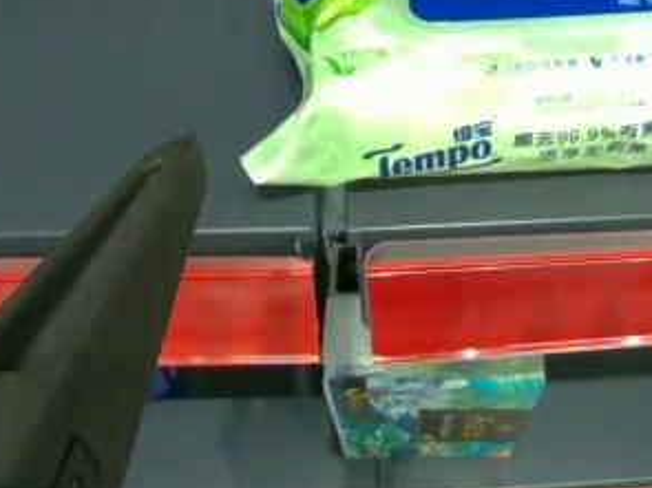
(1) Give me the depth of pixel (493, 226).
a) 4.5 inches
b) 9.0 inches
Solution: b
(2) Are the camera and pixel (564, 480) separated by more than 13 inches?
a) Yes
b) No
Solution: a
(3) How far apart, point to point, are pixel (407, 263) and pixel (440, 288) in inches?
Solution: 0.5 inches
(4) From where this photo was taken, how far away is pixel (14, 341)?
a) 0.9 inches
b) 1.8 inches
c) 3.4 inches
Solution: c
